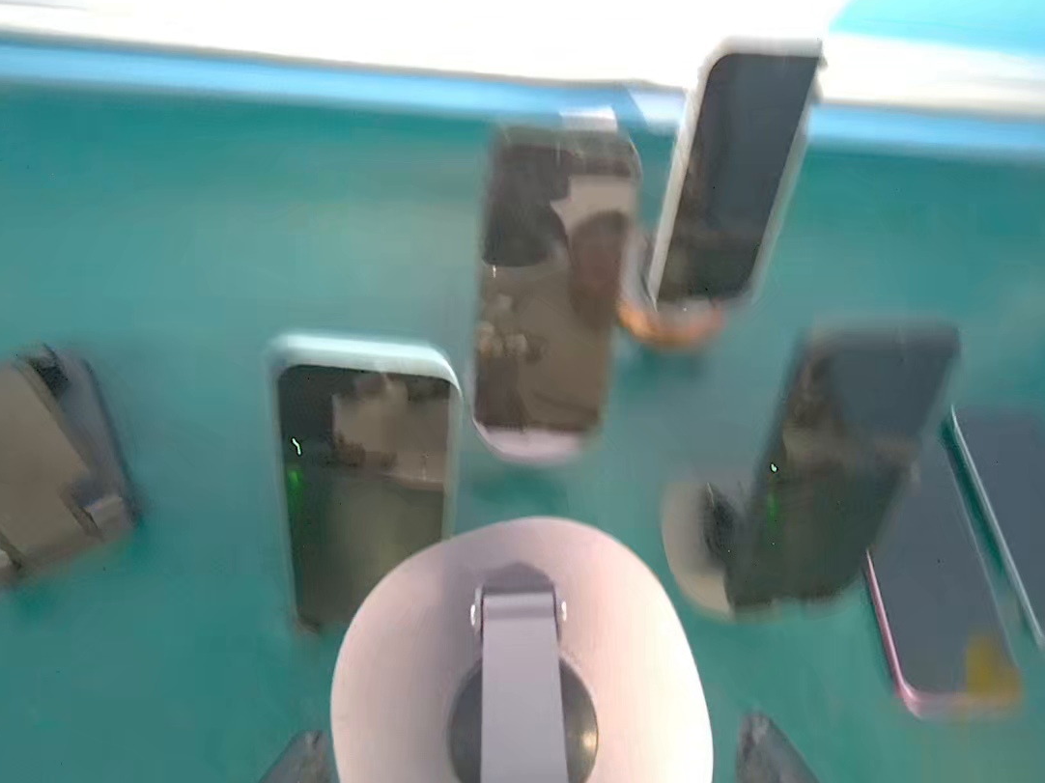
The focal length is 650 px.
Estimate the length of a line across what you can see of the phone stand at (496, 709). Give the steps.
Real size: about 7.9 cm
Edge pixels: (330, 716), (705, 701)
Size in pixels = sqrt((705 - 330)^2 + (716 - 701)^2) = 375 px
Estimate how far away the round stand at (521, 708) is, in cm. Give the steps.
Real size: about 8.0 cm
Edge pixels: (330, 708), (707, 708)
Size in pixels = 707 - 330 = 377 px
Depth = focal length * real size / size in pixels = 650 * 8.0 / 377 = 13.8 cm
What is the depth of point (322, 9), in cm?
43.8
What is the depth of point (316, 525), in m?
0.278
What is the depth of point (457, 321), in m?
0.437
